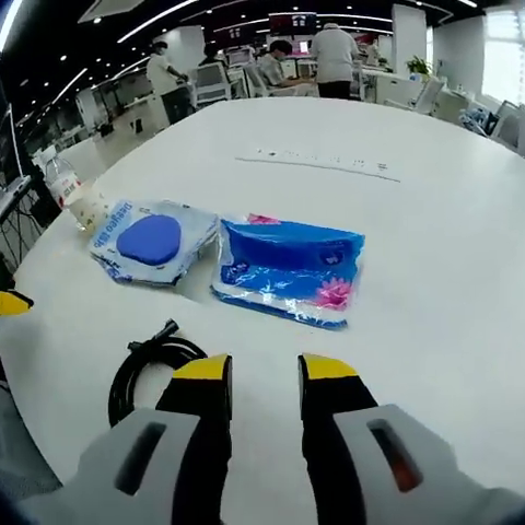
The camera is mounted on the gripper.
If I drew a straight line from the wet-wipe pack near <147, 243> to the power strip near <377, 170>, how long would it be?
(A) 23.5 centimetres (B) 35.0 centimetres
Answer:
B
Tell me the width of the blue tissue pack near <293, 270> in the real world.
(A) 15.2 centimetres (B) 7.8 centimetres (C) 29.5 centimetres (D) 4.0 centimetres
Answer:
B
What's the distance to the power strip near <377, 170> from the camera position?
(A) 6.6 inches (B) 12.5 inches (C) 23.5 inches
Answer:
B
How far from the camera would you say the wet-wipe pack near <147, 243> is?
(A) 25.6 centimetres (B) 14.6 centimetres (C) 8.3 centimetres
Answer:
A
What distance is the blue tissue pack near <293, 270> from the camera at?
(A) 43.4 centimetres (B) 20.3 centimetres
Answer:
B
